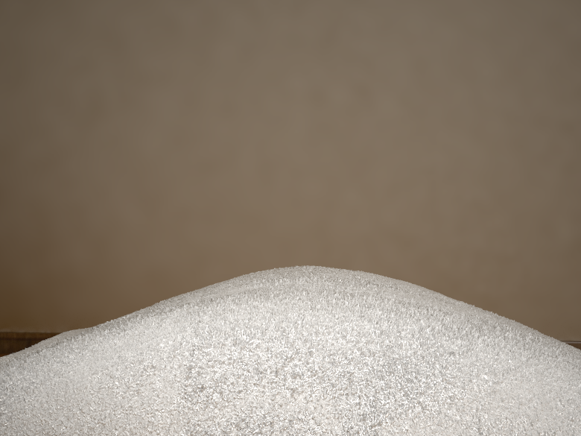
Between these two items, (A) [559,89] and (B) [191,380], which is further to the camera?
(A) [559,89]

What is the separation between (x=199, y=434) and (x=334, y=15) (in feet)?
9.78

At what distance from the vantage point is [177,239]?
3131mm

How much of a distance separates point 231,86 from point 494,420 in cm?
290

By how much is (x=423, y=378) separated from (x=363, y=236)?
2730mm

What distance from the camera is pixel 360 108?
3105 mm

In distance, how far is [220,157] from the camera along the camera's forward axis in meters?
3.13

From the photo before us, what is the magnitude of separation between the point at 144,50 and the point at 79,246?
1.00 m

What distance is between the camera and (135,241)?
10.3ft

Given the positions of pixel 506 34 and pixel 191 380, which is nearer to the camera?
pixel 191 380

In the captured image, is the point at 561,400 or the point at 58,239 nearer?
the point at 561,400

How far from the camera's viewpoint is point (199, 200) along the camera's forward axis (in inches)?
123

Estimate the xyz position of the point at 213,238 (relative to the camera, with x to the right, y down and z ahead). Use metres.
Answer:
(-0.36, 0.09, 3.12)

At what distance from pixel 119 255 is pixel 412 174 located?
1.43 m

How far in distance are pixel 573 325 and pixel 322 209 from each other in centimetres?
121

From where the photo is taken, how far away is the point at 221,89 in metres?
3.14

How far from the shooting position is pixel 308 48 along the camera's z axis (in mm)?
3124

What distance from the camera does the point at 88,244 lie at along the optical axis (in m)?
3.15

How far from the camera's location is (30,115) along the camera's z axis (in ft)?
10.4

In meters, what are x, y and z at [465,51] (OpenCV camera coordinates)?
(0.83, -0.79, 3.09)

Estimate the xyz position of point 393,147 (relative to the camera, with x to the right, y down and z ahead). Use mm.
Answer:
(484, -330, 3093)
